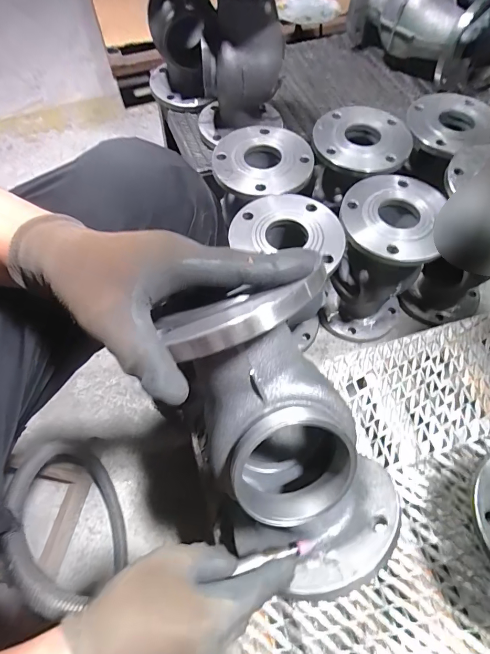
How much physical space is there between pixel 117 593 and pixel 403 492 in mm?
368

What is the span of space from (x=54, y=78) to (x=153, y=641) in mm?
1594

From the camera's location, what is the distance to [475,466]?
503 mm

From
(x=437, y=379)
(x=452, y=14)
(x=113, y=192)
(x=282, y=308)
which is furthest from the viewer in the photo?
(x=452, y=14)

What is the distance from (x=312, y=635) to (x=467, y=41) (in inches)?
42.66

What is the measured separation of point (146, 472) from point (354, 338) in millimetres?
483

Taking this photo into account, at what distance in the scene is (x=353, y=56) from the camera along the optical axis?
38.42 inches

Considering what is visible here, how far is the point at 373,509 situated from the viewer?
384 mm

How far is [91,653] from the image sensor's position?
0.244 metres

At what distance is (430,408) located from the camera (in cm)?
54.0

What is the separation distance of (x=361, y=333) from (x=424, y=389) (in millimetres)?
260

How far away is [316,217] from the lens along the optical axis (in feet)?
1.969

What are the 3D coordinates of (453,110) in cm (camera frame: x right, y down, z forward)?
(40.0, -41.5, 73.4)

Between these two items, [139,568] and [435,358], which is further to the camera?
[435,358]

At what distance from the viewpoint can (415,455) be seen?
51.0 centimetres

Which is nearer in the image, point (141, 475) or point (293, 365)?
point (293, 365)

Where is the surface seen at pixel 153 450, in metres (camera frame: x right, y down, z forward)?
(-0.168, 0.226, 0.705)

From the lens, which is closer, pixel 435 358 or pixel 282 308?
pixel 282 308

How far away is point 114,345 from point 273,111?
0.768 metres

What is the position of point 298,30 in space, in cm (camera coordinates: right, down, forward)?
(14.8, -81.6, 105.4)

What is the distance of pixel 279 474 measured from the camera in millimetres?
383

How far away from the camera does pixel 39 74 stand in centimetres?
131.5

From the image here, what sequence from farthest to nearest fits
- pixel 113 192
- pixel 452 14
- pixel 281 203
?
pixel 452 14
pixel 281 203
pixel 113 192
